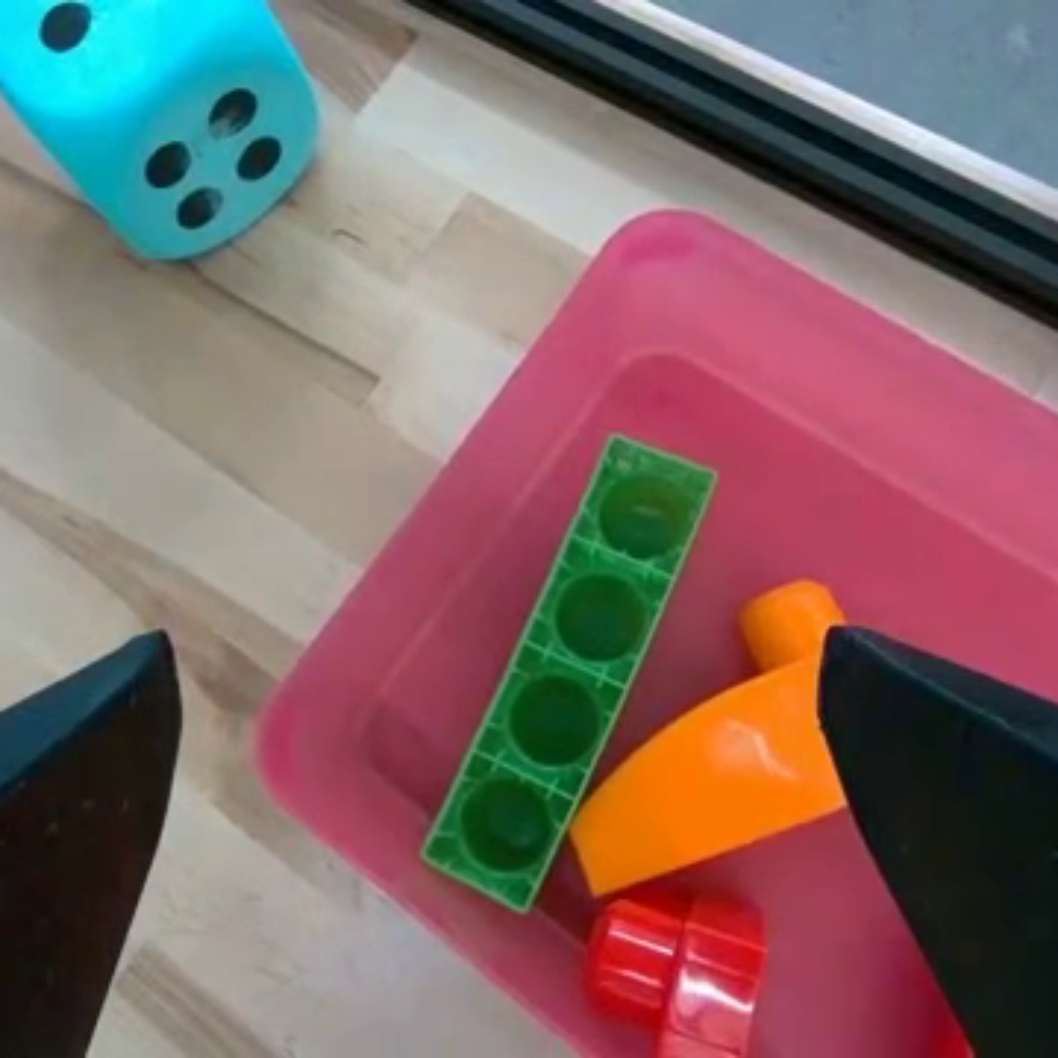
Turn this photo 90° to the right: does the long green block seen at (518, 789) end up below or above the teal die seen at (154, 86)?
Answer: below
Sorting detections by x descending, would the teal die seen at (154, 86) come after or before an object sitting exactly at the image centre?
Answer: after
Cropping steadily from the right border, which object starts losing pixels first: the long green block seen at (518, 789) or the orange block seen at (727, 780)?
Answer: the orange block
